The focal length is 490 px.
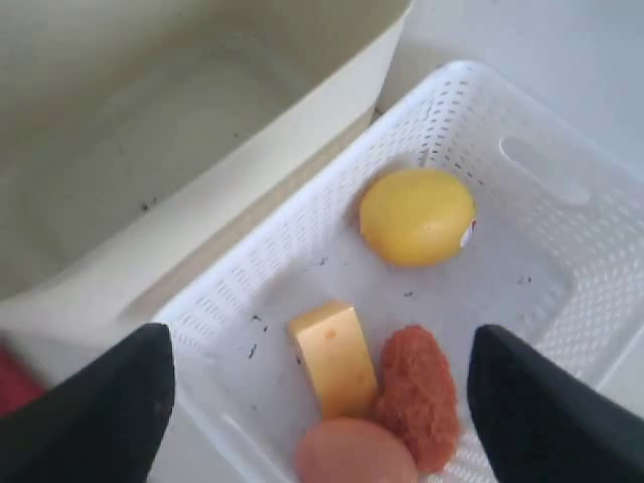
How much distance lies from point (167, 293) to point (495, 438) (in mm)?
159

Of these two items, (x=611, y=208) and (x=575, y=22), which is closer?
(x=575, y=22)

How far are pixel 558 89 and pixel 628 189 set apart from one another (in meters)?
0.06

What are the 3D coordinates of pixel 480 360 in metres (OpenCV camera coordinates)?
(0.035, 0.031, 0.110)

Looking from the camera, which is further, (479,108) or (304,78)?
(304,78)

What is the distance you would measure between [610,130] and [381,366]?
0.537 ft

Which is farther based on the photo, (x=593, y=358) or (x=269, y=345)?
(x=269, y=345)

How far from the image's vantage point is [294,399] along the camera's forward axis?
27.1cm

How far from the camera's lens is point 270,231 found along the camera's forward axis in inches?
8.60

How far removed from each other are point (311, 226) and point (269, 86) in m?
0.14

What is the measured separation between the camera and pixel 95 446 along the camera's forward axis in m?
0.08

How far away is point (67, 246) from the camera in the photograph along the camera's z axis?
0.30 metres

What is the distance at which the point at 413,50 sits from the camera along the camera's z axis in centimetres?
27.1

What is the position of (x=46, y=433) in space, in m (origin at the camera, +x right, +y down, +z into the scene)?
(-0.039, 0.030, 0.072)

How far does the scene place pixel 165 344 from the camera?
0.11 metres

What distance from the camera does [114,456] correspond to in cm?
8.7

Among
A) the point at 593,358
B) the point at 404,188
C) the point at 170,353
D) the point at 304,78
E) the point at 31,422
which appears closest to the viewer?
the point at 31,422

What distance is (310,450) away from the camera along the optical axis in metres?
0.24

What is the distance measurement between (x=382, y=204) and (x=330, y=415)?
0.367 feet

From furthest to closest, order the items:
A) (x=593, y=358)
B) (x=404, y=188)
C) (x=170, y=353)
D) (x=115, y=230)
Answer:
(x=115, y=230), (x=404, y=188), (x=593, y=358), (x=170, y=353)

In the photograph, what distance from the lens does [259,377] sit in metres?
0.27

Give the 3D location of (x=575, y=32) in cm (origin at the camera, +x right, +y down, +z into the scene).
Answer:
(11.2, -8.3, 22.0)

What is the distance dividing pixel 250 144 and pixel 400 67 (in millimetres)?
141
